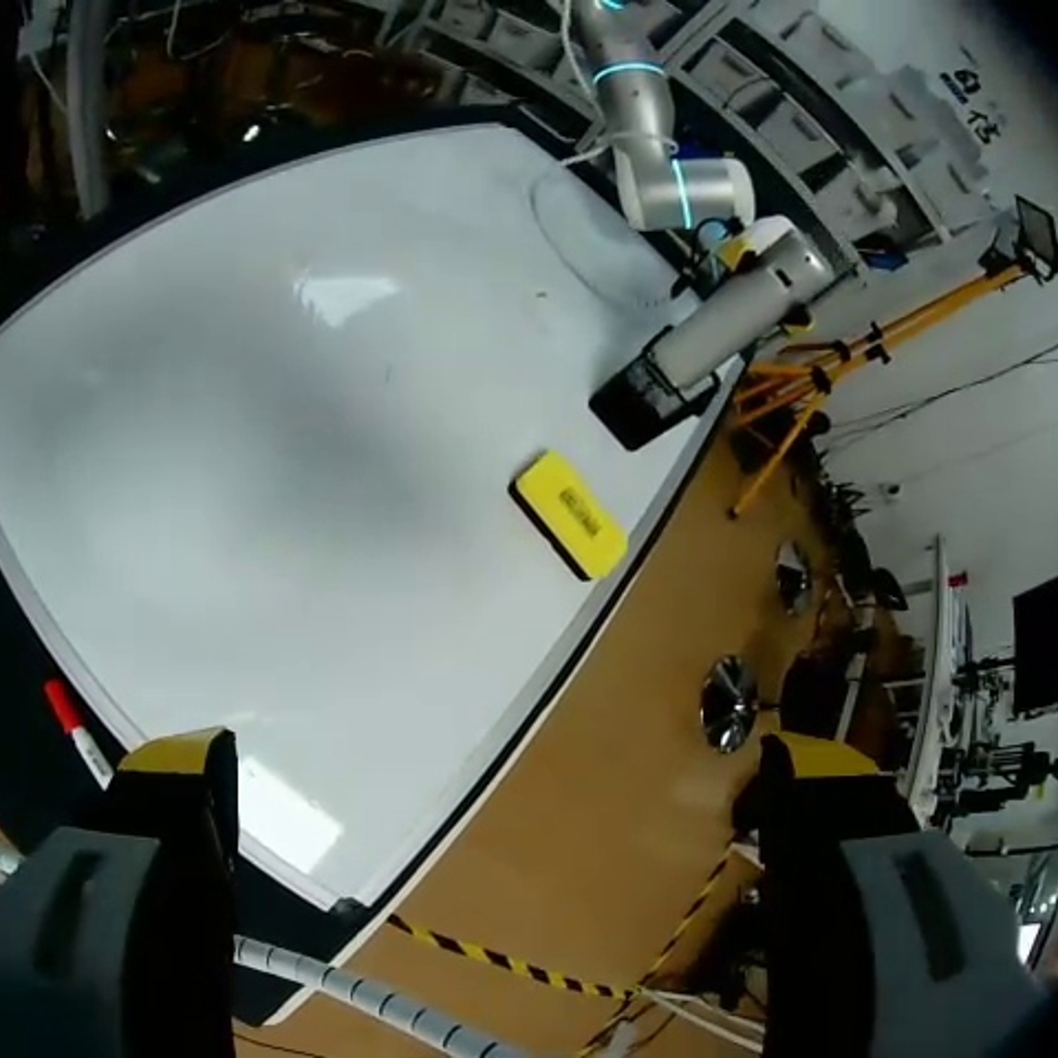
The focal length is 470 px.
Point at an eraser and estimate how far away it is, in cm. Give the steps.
Location: (569, 510)
Endpoints: (528, 464), (613, 568)
Span in pixels = sqrt((613 - 528)^2 + (568 - 464)^2) = 134 px
True span ≈ 11.3 cm
Distance = focal length * true span / span in pixels = 470 * 11.3 / 134 = 39.6 cm
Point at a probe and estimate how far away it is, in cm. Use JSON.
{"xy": [735, 327], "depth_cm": 30.2}
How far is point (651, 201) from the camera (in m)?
0.379
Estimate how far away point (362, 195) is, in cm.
39.8
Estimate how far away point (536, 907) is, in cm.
104.4
